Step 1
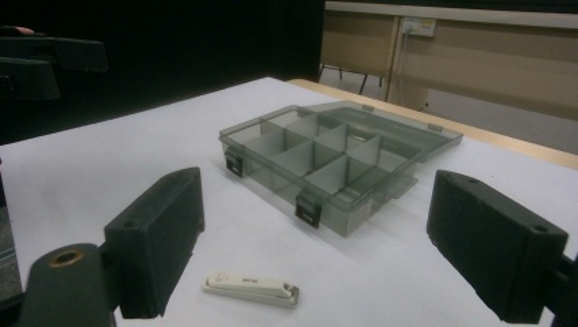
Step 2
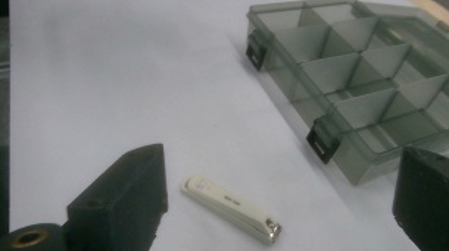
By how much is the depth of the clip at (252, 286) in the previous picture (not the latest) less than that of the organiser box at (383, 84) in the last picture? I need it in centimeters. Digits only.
5.5
